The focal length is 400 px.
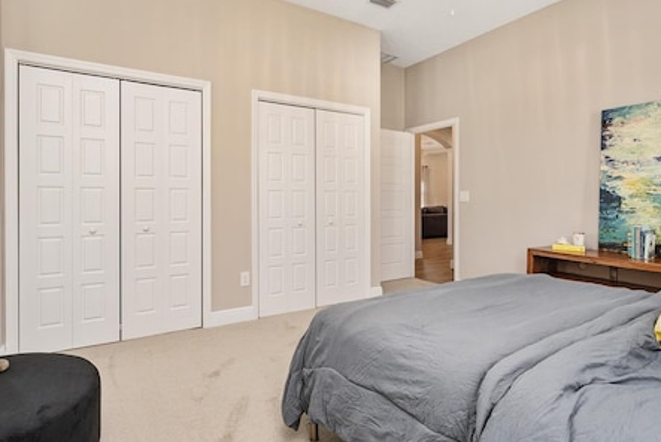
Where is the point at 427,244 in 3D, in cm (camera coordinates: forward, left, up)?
(938, -227, -52)

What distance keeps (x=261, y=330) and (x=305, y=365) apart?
1.73 m

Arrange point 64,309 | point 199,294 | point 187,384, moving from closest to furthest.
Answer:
point 187,384, point 64,309, point 199,294

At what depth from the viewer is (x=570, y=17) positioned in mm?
3653

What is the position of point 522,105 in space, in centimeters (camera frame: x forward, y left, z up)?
(409, -200, 121)

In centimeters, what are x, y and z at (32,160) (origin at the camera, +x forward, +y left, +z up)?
(286, 213, 44)

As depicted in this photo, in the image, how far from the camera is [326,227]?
427 centimetres

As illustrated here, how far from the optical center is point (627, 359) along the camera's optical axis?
120cm

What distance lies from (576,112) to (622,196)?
0.88m

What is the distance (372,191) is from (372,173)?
0.21m

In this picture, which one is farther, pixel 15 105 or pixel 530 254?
pixel 530 254

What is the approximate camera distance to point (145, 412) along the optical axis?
2.19 m

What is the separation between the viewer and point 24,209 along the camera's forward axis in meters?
2.85

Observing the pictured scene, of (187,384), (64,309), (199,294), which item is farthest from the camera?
(199,294)

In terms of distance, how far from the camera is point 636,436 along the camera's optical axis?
88cm

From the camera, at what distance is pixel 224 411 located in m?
2.20

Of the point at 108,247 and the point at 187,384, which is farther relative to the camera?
the point at 108,247

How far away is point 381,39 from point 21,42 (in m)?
3.54

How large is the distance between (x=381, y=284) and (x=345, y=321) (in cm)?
355

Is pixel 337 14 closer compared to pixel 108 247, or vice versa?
pixel 108 247

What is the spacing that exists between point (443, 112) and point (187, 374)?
4.10 metres

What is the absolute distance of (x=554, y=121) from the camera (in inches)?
151

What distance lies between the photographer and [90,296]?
312 cm
